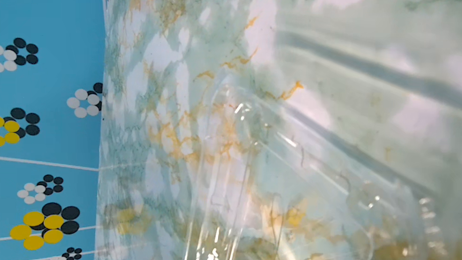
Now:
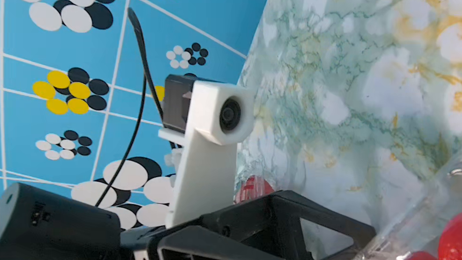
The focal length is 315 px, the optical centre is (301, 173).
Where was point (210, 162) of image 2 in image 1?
moved
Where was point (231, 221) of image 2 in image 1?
moved
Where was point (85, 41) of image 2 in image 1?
out of view
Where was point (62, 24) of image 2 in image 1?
out of view
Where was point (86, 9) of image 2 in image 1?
out of view
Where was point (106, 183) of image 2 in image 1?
out of view
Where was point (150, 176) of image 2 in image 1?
out of view
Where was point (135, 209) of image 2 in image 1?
out of view
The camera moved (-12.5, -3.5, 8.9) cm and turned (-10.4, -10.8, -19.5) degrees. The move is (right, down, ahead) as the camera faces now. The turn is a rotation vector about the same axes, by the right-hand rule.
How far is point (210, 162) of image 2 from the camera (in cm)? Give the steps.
In image 1: it moved, so can't triangulate
Estimated depth: about 19.0 cm
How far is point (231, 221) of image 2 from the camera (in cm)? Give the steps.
In image 1: it moved, so can't triangulate
Estimated depth: about 19.1 cm
